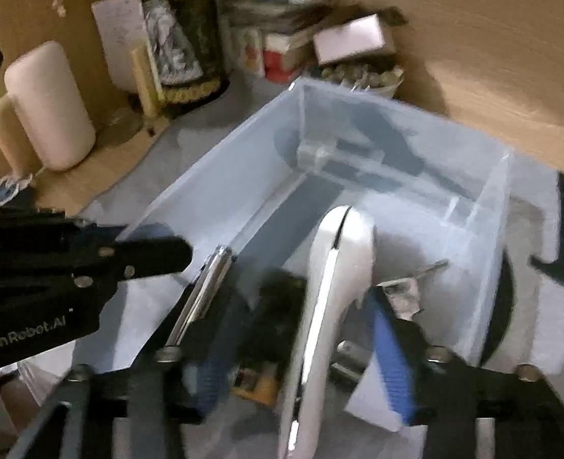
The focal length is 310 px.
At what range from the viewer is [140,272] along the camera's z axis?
126 millimetres

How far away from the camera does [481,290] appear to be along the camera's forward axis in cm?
10.9

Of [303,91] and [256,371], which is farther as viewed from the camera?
[303,91]

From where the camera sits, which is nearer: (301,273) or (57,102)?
(301,273)

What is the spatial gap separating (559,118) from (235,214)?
0.36m

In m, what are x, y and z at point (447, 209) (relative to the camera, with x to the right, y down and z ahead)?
(0.125, -0.014, 0.214)

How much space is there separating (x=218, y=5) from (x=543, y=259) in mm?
368

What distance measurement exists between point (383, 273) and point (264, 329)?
0.09 m

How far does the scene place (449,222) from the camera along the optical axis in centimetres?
21.4

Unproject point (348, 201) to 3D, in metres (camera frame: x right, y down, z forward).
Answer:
(0.051, -0.022, 0.238)

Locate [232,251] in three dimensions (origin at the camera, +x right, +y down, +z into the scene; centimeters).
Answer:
(-3.4, 1.5, 21.6)

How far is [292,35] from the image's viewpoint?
0.881 feet

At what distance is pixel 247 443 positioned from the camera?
0.448ft

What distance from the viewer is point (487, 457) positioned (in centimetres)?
11.1

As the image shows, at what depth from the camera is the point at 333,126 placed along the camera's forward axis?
0.752 ft

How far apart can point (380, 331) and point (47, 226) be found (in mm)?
153

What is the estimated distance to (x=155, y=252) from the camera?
134mm

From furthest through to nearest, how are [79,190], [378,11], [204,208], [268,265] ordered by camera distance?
[79,190] > [378,11] > [268,265] > [204,208]

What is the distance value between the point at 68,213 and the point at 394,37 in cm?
40.6

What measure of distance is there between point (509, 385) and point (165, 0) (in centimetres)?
32.3

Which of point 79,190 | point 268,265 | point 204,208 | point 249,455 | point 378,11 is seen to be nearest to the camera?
point 249,455

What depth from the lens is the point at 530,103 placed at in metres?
0.25
